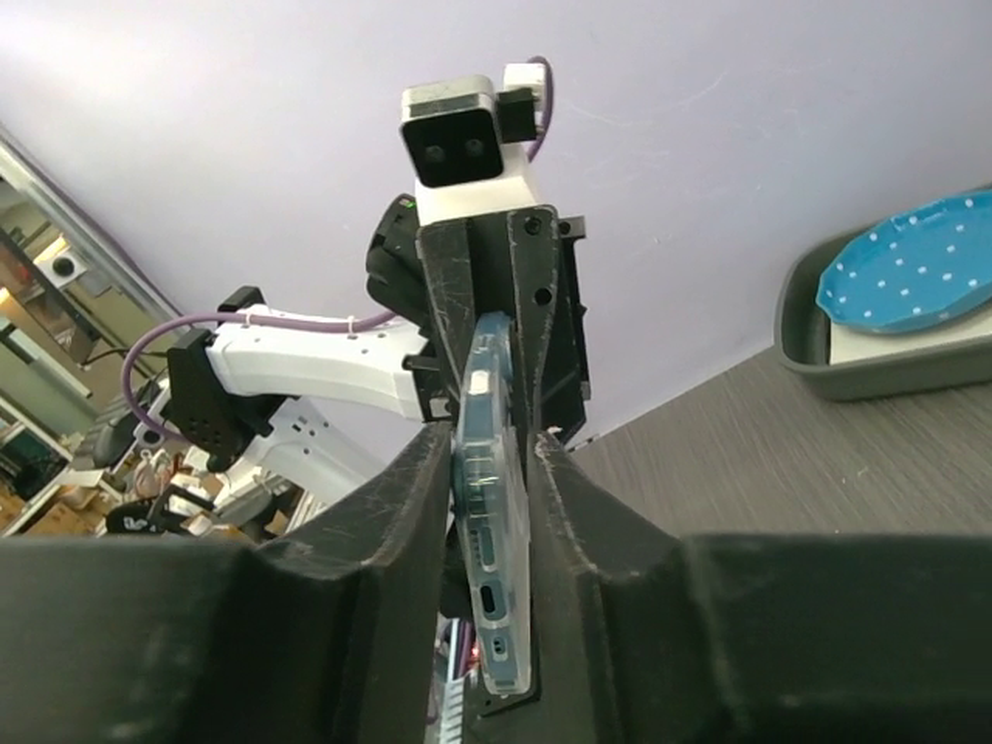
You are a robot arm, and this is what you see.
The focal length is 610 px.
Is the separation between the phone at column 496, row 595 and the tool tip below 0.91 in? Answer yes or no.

No

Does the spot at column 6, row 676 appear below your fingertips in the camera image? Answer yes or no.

Yes

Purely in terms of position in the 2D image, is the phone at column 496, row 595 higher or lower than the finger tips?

Lower

